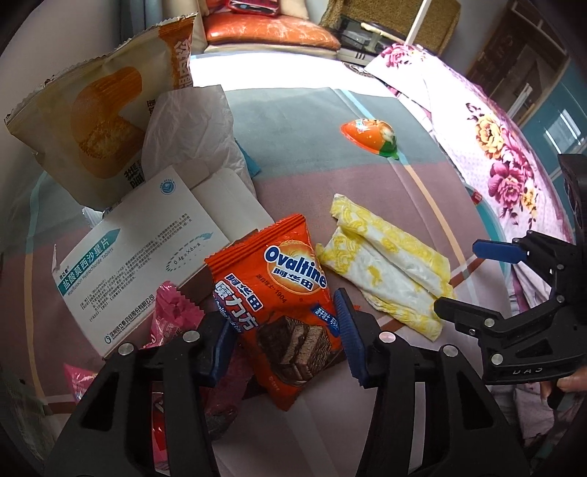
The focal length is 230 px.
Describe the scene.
A cluttered surface with a striped covering holds snack wrappers, a white box and crumpled packaging. Black gripper jaws reach in from the bottom edge, and another black robot arm is on the right. Floral fabric and cushions are visible in the background.
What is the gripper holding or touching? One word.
Wrapper
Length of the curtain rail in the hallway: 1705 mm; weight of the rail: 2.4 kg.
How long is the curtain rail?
1705 mm
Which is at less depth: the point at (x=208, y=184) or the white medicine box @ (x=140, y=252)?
the white medicine box @ (x=140, y=252)
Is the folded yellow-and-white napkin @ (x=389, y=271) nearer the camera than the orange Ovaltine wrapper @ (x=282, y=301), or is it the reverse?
the orange Ovaltine wrapper
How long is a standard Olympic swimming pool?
A standard Olympic swimming pool is 50 metres long.
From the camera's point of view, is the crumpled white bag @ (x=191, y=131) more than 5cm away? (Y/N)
Y
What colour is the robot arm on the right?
Black
